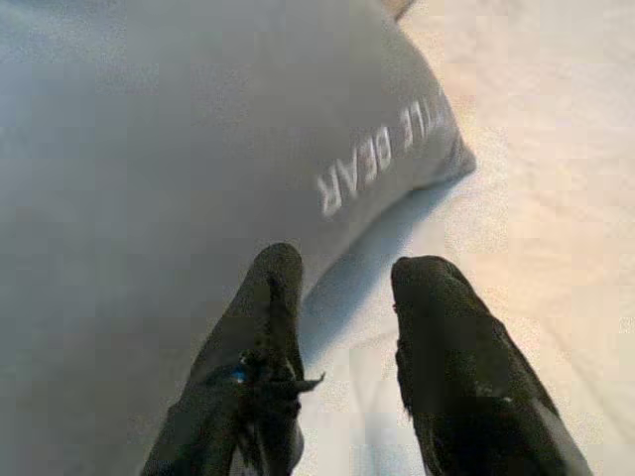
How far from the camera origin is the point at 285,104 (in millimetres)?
229

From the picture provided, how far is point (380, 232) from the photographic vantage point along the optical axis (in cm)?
31.1

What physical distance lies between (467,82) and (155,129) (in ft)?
1.218

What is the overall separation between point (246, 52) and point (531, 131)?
0.861ft

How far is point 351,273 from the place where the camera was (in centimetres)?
29.1

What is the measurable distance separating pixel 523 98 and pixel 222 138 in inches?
12.70

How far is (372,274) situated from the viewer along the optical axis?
0.286 m

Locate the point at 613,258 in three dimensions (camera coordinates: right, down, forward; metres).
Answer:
(0.181, 0.015, 0.244)

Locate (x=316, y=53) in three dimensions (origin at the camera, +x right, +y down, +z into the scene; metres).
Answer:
(-0.002, -0.116, 0.254)

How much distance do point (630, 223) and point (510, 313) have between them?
10.5 centimetres

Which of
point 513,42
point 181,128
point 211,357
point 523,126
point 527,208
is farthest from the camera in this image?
point 513,42

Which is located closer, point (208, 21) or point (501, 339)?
point (501, 339)

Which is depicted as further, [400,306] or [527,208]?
[527,208]

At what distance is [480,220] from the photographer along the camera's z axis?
29.8 cm

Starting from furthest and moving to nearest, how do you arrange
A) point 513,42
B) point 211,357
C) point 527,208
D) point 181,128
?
1. point 513,42
2. point 527,208
3. point 181,128
4. point 211,357

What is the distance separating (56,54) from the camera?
172 mm

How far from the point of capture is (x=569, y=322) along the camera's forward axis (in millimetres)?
225

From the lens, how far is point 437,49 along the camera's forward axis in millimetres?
522

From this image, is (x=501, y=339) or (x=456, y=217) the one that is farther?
(x=456, y=217)

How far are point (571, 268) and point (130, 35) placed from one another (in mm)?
280

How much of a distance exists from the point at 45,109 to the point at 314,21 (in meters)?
0.172

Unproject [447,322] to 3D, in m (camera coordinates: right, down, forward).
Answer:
(0.022, 0.015, 0.069)

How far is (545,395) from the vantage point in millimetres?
61
